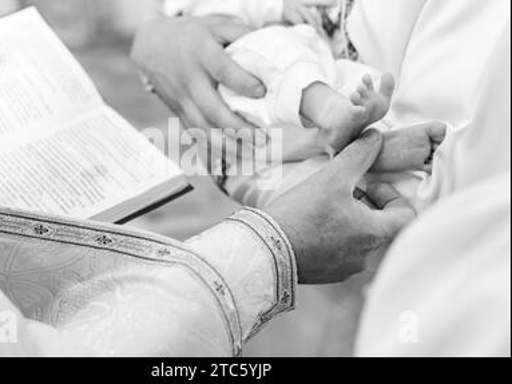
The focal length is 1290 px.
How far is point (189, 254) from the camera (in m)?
1.075
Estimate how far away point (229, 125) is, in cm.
135.2
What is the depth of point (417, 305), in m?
0.846
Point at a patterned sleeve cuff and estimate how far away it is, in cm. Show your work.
Location: (278, 261)
Endpoints: (258, 210), (284, 312)
Size in pixels = √((284 - 258)² + (312 - 210)²) = 105 px
Actual size ≈ 9.0 cm
Depth = focal length × actual size / size in pixels = 1290 × 9.0 / 105 = 110.6 cm
